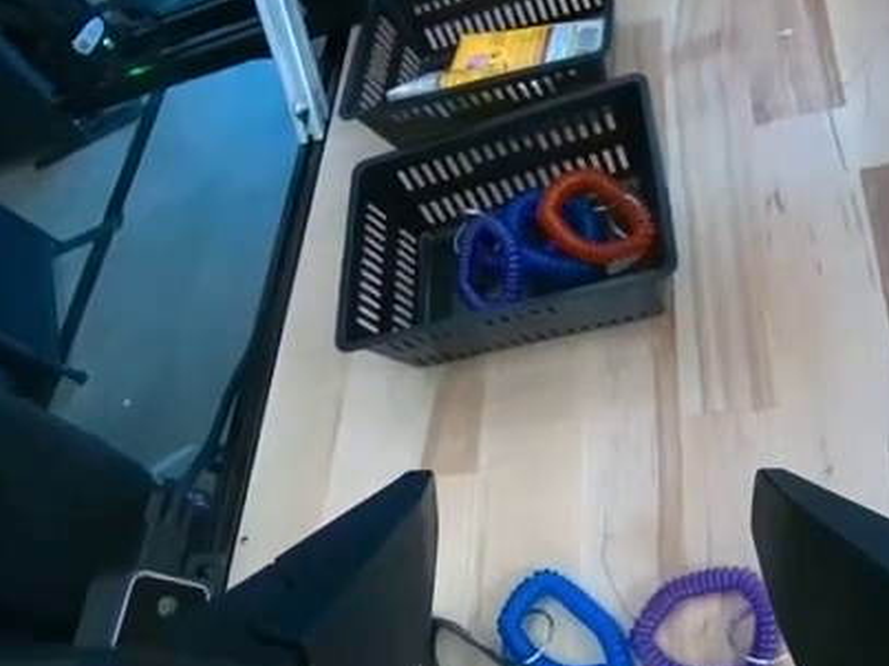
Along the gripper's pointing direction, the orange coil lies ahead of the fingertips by 27 centimetres.
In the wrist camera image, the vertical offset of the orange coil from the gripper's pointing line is 2 centimetres up.
